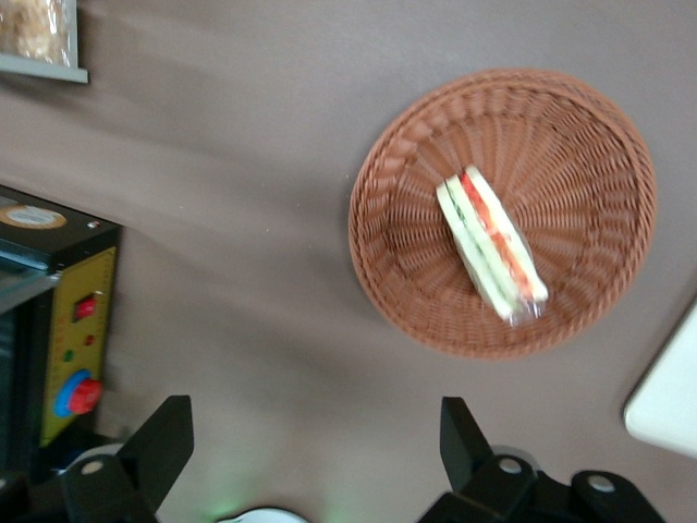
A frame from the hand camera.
### How far to the left or right of where the gripper is pointing is the red button at (87,307) in centimeters?
29 to the left

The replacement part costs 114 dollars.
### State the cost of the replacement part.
The replacement part costs 114 dollars.

### what's the side-to-side gap from the fingers to the round reddish-brown basket at (392,274)
Measure in centimeters.
6 to the right

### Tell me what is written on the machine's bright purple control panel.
The control panel is yellow, not purple.

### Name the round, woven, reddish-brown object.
It is a wicker basket.

### What's the spacing between the jaw tips and the sandwich at (492,244) in centimeters?
28

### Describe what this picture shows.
A robot gripper's two black fingers are over a grey surface with a wrapped sandwich in a round woven basket, a black and yellow machine with red controls on the left, and a white object at the right edge.

